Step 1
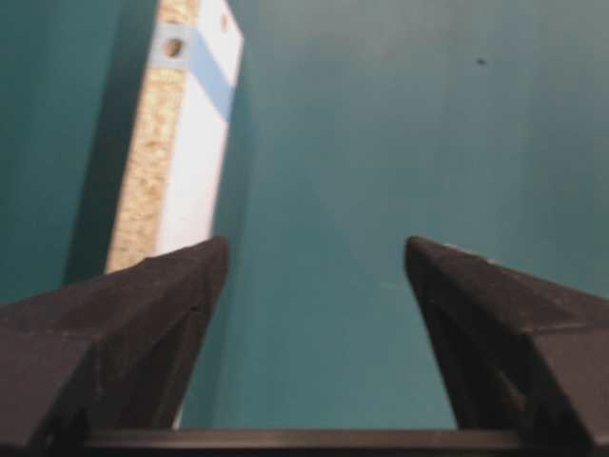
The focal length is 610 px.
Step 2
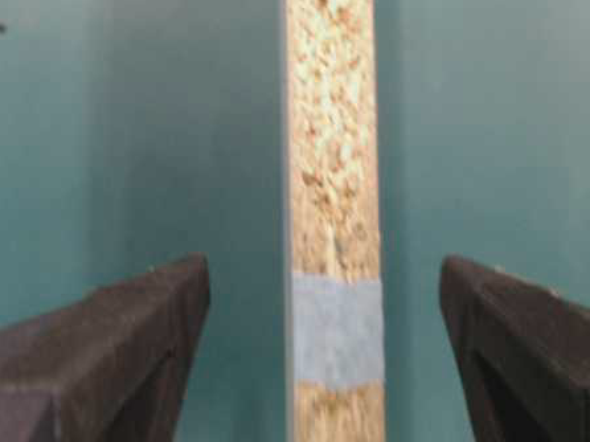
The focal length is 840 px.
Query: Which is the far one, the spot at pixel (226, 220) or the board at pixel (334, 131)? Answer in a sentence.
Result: The spot at pixel (226, 220) is farther.
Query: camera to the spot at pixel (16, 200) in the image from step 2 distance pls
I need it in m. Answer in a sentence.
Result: It's 0.194 meters away.
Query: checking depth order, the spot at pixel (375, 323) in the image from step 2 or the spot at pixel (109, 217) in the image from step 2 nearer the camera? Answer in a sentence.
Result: That's the spot at pixel (375, 323) in the image from step 2.
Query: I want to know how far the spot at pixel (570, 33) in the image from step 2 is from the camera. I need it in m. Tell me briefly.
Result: Somewhere near 0.204 meters.
